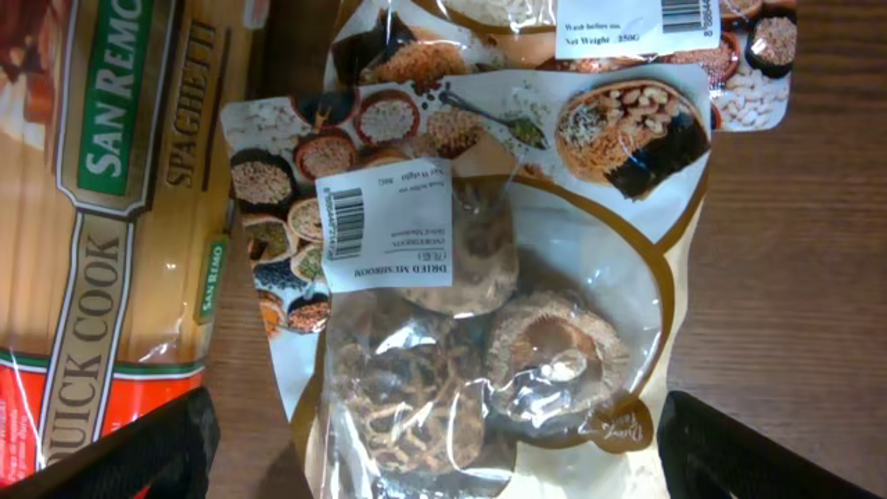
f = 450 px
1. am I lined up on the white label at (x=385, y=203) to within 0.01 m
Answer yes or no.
no
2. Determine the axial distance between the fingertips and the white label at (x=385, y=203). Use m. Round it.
0.07 m
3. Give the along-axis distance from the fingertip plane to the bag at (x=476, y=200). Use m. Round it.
0.06 m
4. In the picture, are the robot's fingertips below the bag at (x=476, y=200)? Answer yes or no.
yes
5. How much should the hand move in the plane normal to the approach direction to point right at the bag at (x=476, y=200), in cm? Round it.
right by 1 cm / up by 3 cm
